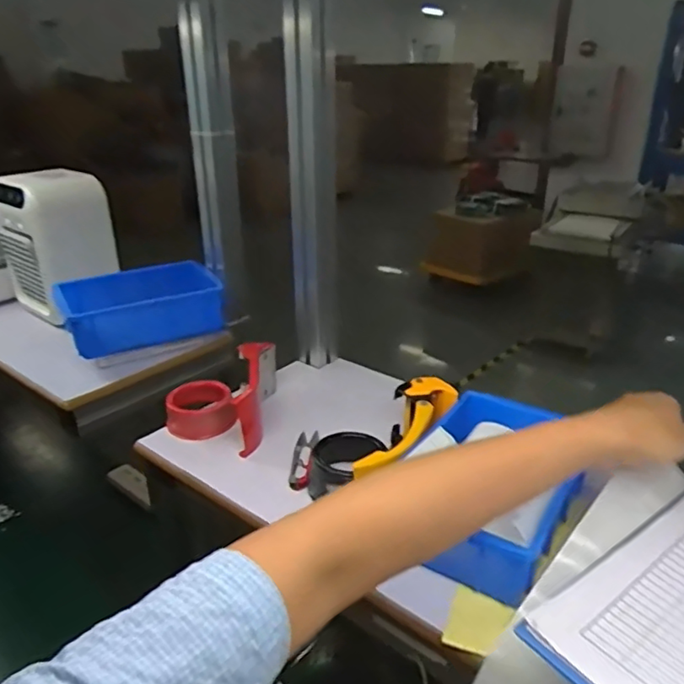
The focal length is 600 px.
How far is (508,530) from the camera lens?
447 millimetres

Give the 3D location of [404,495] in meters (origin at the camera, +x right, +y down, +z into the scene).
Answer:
(0.038, 0.094, 0.371)

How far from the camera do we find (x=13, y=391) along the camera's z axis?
136.4 centimetres

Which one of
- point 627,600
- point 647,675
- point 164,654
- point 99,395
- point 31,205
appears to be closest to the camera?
point 164,654

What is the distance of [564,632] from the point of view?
0.352 metres

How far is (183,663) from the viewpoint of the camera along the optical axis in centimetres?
28.4

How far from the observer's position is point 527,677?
402mm

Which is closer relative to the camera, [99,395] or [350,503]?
[350,503]

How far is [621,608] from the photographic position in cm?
36.7

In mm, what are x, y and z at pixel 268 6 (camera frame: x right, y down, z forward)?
(-105, -483, 867)

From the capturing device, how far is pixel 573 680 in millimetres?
332

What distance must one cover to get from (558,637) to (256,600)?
17.7 cm

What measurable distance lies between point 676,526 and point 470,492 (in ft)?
0.558

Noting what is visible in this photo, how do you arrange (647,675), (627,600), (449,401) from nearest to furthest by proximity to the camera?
(647,675), (627,600), (449,401)

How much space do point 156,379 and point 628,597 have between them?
1.955ft

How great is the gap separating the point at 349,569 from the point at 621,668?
0.519ft

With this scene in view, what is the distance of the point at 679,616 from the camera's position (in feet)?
1.190

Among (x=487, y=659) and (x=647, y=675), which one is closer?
(x=647, y=675)

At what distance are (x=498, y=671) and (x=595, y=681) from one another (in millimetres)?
99

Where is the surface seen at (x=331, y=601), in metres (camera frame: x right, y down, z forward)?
(-0.006, 0.153, 0.355)

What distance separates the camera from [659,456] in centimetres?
43.5

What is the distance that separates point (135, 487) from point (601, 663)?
1.056m

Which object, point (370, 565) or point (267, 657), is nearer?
point (267, 657)
